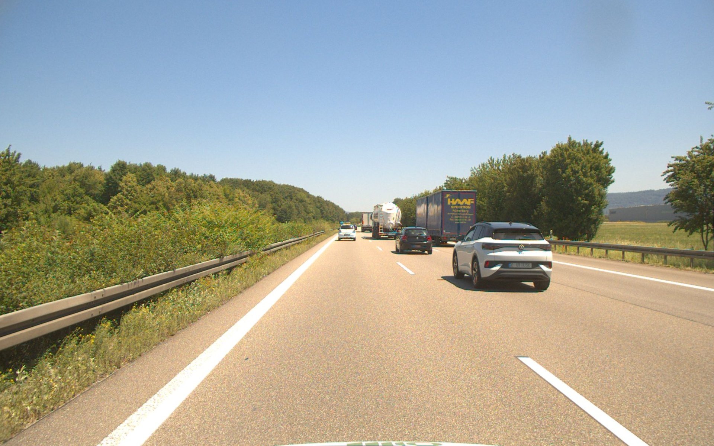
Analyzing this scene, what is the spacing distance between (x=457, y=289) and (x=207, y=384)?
9.47m

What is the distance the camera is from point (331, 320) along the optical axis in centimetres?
963

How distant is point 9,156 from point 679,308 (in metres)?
46.6

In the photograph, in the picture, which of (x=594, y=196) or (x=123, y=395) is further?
(x=594, y=196)

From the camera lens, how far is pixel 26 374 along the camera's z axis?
5.80m

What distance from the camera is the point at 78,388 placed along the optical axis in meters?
5.34

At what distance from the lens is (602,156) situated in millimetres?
50753

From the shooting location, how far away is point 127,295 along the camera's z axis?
8.13 meters

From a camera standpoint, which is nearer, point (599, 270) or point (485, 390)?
point (485, 390)

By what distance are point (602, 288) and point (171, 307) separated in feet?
35.5

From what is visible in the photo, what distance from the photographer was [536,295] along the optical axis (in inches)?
527

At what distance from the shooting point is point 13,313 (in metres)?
5.37

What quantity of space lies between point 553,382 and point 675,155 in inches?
1318

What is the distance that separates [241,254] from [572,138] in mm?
42784

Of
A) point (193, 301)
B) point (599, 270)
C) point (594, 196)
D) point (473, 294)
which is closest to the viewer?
point (193, 301)

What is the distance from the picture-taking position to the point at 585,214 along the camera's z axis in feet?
163

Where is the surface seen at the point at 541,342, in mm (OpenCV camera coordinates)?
(2380, 1569, 7989)

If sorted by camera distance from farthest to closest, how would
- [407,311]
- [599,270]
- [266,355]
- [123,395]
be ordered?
[599,270]
[407,311]
[266,355]
[123,395]

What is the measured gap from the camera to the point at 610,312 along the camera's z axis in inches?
426

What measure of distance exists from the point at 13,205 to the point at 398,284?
39849 millimetres

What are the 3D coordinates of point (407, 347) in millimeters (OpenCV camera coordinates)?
(561, 1532, 7530)

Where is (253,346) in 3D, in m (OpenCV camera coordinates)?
(-1.37, 1.52, 7.52)

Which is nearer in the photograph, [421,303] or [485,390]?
[485,390]
